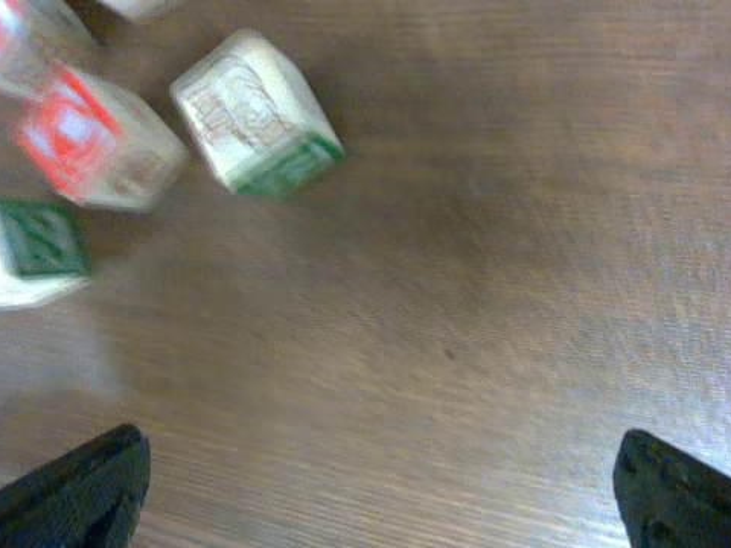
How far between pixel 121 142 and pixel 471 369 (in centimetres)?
12.7

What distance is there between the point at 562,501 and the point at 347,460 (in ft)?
0.221

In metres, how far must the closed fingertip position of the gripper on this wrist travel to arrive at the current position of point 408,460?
0.069

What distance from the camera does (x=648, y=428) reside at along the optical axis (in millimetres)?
137

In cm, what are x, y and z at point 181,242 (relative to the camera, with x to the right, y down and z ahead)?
(-6.6, -1.1, 18.0)

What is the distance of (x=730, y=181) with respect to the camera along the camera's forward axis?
12.9 cm

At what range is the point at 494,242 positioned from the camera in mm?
148

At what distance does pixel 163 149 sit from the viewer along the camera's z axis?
169 mm

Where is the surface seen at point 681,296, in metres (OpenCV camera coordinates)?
(0.088, 0.006, 0.133)

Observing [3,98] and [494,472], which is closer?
[494,472]

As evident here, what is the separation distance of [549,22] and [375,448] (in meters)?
0.141

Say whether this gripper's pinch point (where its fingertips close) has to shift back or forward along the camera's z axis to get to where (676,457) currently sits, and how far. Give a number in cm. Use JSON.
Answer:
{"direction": "back", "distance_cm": 1.7}

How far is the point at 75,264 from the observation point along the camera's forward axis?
0.615 ft

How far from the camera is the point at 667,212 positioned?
0.439 feet

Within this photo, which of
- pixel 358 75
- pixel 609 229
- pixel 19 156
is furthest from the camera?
pixel 19 156

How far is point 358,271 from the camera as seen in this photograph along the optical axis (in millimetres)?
161

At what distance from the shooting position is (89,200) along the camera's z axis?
6.26 inches

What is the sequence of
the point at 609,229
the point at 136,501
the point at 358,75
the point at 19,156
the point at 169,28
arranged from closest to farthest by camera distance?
1. the point at 136,501
2. the point at 609,229
3. the point at 358,75
4. the point at 169,28
5. the point at 19,156

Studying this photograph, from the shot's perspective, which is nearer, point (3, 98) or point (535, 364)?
point (535, 364)

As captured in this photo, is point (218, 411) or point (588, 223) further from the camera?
point (218, 411)

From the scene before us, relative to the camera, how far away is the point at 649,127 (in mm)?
135

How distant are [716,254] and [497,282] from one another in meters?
0.059

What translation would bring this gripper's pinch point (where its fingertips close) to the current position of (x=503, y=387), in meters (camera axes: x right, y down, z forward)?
(0.039, 0.000, 0.054)

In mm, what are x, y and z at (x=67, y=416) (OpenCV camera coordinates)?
(-118, 57, 199)

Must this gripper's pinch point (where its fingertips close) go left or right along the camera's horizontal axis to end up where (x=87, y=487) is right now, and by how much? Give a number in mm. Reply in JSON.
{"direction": "left", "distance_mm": 46}

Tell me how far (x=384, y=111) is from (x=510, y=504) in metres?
0.128

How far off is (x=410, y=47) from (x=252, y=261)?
87 mm
